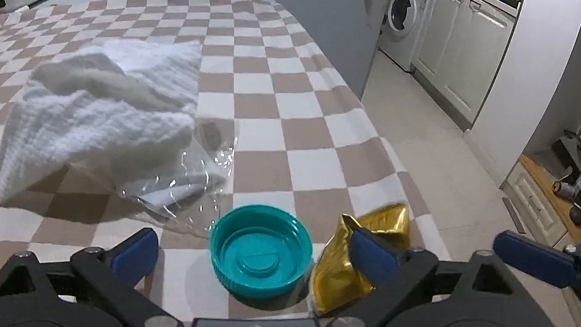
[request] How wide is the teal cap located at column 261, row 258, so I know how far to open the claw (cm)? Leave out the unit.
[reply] 4.7
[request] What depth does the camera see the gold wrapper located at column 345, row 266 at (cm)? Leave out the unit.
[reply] 12.7
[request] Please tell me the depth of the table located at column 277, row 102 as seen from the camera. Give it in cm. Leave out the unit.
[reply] 28.3
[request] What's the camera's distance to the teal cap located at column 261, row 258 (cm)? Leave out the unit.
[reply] 14.5
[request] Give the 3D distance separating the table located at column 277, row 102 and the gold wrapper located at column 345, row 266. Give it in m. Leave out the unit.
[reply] 0.184
